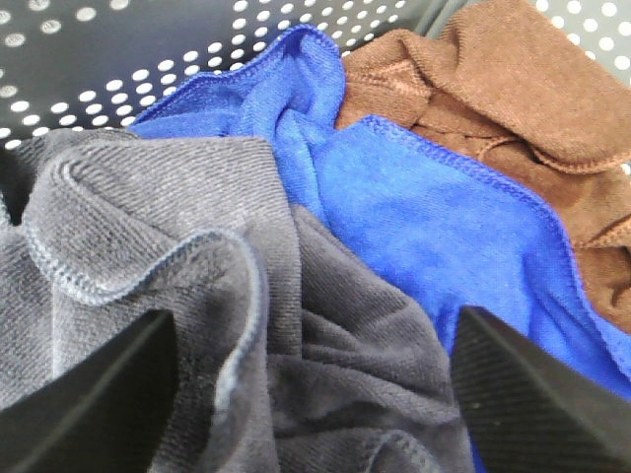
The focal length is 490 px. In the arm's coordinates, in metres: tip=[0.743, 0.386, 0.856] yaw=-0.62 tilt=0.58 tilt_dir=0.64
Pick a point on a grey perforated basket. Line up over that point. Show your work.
Grey perforated basket: at (84, 63)
Spot straight below the gripper: (284, 333)
Error right in the image ≈ -0.069 m
Error up in the image ≈ 0.087 m
Image right, in the arm's axes = (cos(yaw), sin(yaw)) = (cos(-0.62), sin(-0.62)) = (0.814, -0.581)
Image up, in the arm's axes = (-sin(yaw), cos(yaw)) = (0.581, 0.814)
Move = error right × image right + error up × image up = -0.069 × (0.814, -0.581) + 0.087 × (0.581, 0.814) = (-0.006, 0.111) m
New position = tip + move = (0.743, 0.386) + (-0.006, 0.111) = (0.737, 0.497) m
Length of the move = √((-0.006)² + 0.111²) = 0.111 m
Lined up before moving (within 0.02 m)? 0.111 ≥ 0.02, so no
